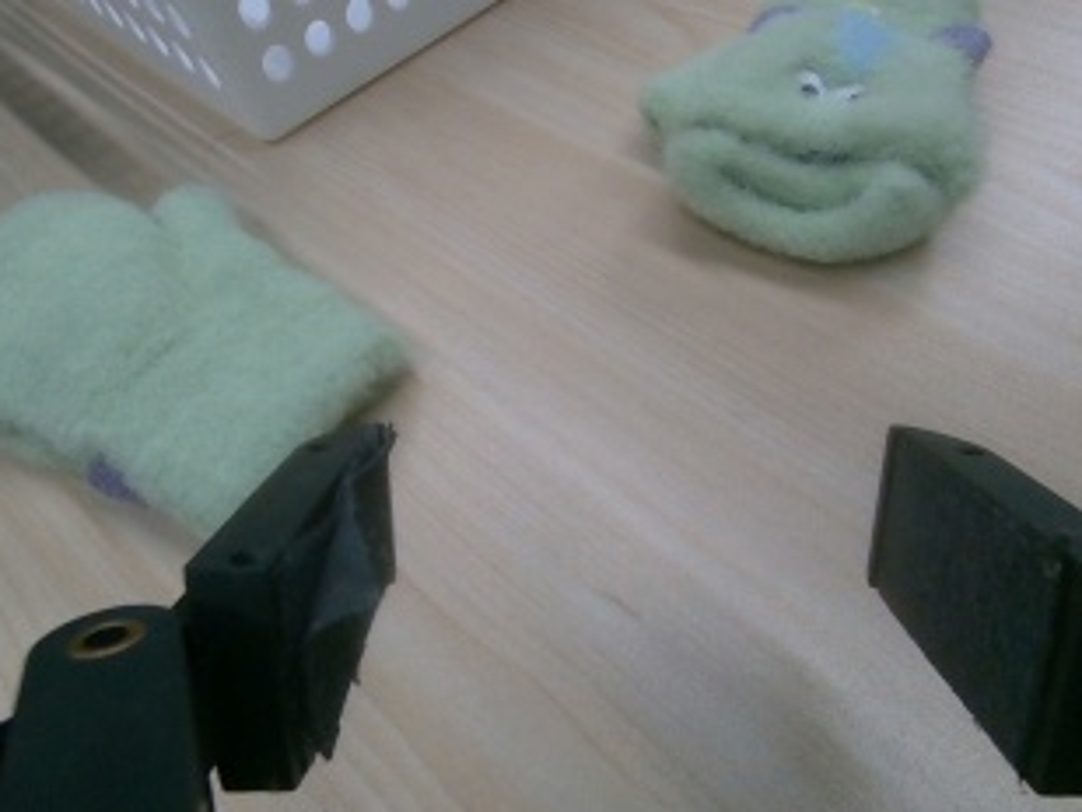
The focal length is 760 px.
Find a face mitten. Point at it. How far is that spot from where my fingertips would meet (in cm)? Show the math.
Where the fingertips would meet: at (622, 464), depth ≈ 11.2 cm
Face mitten: at (113, 341), depth ≈ 15.8 cm
Ahead = object depth - fingertip depth = 15.8 - 11.2 = 4.6 cm
Right of the fingertips ≈ -10.2 cm
Down from the fingertips ≈ -2.3 cm
Total distance = √(ahead² + right² + down²) = √(4.6² + (-10.2)² + (-2.3)²) = 11.4 cm
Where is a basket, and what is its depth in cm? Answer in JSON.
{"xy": [267, 57], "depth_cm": 21.2}
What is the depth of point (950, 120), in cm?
16.6
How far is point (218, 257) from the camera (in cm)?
17.6
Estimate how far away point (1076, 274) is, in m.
0.171
